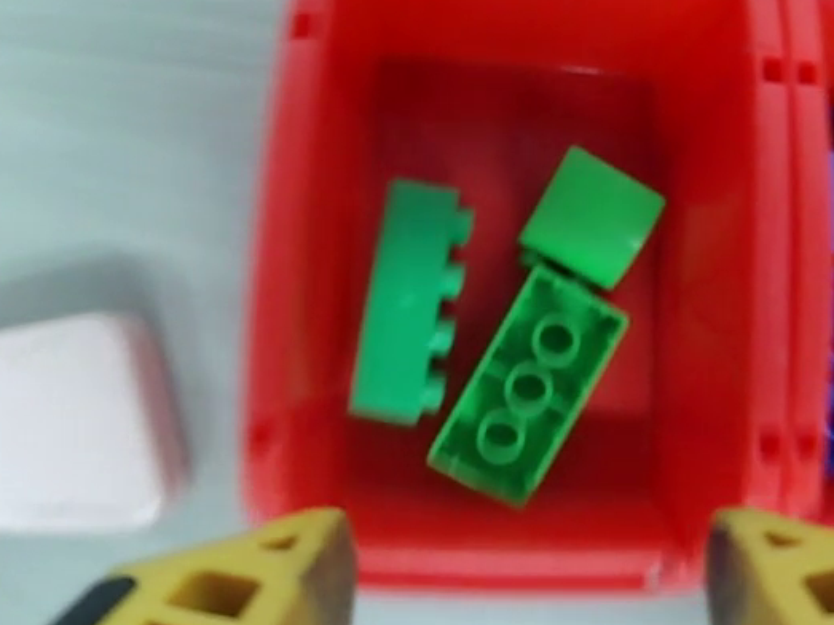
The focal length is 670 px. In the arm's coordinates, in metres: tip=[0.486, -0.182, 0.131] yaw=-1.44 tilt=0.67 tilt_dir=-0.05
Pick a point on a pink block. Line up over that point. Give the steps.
Pink block: pixel (8, 421)
Spot straight below the gripper: (477, 450)
Gap right in the picture ≈ -0.157 m
Gap up in the picture ≈ -0.005 m, after correcting for the viewing angle (in raw pixels, the point is above the landing spot)
Picture right, in the arm's axes = (cos(yaw), sin(yaw)) = (cos(-1.44), sin(-1.44)) = (0.130, -0.991)
Picture up, in the arm's axes = (-sin(yaw), cos(yaw)) = (0.991, 0.130)
Move = gap right * picture right + gap up * picture up = -0.157 * (0.130, -0.991) + (-0.005) * (0.991, 0.130) = (-0.025, 0.155) m
New position = tip + move = (0.486, -0.182) + (-0.025, 0.155) = (0.461, -0.027) m
Distance to move = sqrt((-0.025)^2 + 0.155^2) = 0.157 m
Lined up already (within 0.02 m)? 0.157 >= 0.02, so no
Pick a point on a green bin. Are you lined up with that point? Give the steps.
Green bin: pixel (279, 239)
Spot straight below the gripper: (477, 450)
Gap right in the picture ≈ -0.047 m
Gap up in the picture ≈ 0.052 m
Picture right, in the arm's axes = (cos(yaw), sin(yaw)) = (cos(-1.44), sin(-1.44)) = (0.130, -0.991)
Picture up, in the arm's axes = (-sin(yaw), cos(yaw)) = (0.991, 0.130)
Move = gap right * picture right + gap up * picture up = -0.047 * (0.130, -0.991) + 0.052 * (0.991, 0.130) = (0.045, 0.053) m
New position = tip + move = (0.486, -0.182) + (0.045, 0.053) = (0.531, -0.129) m
Distance to move = sqrt(0.045^2 + 0.053^2) = 0.070 m
Lined up (within 0.02 m)? 0.070 >= 0.02, so no
